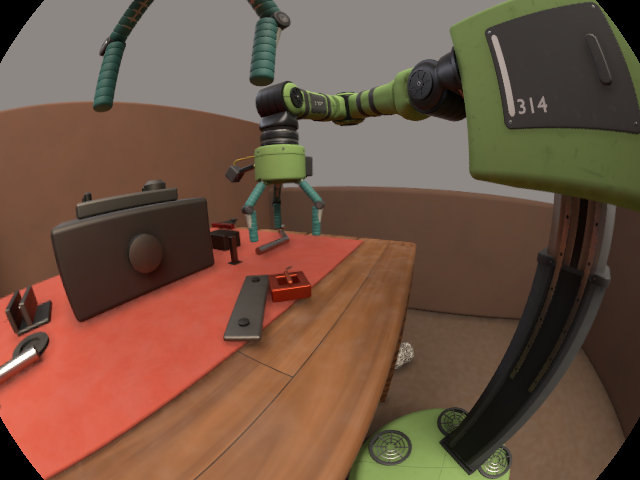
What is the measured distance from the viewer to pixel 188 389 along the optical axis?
163mm

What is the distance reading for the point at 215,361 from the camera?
0.669 feet

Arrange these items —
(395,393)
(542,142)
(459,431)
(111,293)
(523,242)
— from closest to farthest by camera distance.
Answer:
(542,142) → (111,293) → (459,431) → (395,393) → (523,242)

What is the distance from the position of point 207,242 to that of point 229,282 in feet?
0.417

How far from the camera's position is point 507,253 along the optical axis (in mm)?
1166

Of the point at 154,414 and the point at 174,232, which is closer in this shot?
the point at 154,414

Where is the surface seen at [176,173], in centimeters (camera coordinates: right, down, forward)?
(-88.0, -40.8, 111.1)

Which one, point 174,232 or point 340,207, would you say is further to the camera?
point 340,207

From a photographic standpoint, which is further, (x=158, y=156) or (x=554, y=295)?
(x=158, y=156)

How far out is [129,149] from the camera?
799 millimetres

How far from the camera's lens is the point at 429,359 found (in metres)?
1.065

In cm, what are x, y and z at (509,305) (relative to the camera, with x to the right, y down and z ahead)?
(146.7, 50.7, 120.7)

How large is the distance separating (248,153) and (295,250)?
137.4 cm

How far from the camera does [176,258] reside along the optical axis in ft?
1.296

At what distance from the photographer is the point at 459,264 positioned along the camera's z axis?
4.451 feet

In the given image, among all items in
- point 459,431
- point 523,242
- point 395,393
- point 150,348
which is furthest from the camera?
point 523,242

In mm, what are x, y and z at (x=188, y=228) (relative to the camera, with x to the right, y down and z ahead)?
(-284, -25, 418)

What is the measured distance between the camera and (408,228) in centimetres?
147.8

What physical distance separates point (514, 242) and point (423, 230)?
0.716 metres

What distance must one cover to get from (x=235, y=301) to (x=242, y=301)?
0.025m

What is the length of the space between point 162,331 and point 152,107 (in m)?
1.317

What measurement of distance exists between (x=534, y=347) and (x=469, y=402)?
2.749 ft

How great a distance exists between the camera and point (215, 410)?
0.146 metres
